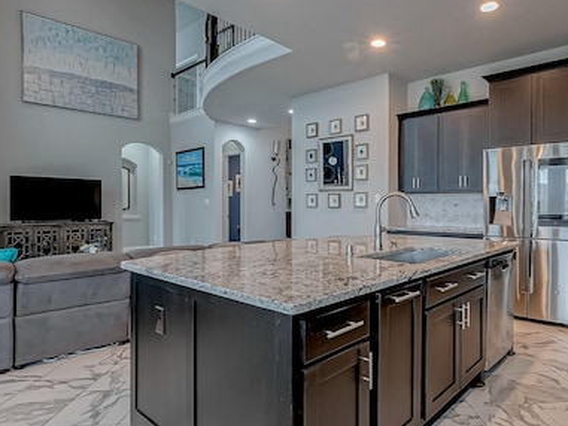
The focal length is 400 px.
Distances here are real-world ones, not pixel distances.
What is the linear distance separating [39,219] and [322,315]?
22.0 feet

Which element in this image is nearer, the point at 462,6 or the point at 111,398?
the point at 111,398

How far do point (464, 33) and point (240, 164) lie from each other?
598cm

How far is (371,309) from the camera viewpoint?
1532 mm

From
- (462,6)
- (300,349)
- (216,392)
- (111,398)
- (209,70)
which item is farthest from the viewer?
(209,70)

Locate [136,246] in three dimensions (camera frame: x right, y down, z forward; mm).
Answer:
(-3457, 804, 10293)

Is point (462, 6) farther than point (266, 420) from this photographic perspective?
Yes

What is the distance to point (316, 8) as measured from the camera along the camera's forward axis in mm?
3365

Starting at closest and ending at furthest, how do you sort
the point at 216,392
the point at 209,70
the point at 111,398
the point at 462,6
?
1. the point at 216,392
2. the point at 111,398
3. the point at 462,6
4. the point at 209,70

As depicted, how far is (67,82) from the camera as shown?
7.35m

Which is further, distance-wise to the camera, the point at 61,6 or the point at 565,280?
the point at 61,6

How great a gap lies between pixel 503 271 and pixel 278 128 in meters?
6.88

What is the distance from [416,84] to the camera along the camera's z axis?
205 inches

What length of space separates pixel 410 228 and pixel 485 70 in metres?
2.10

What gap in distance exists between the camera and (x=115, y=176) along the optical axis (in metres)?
7.90

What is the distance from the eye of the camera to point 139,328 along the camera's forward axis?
2075 mm

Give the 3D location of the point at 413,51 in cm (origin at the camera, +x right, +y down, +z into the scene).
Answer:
(143, -176, 419)

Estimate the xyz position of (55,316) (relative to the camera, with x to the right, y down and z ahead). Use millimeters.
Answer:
(-1639, 760, 3229)

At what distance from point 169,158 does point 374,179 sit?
524 cm

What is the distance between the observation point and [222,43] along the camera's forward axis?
6094mm

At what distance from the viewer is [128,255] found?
354 centimetres

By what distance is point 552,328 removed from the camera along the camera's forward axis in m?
3.51

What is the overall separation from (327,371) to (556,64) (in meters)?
3.88
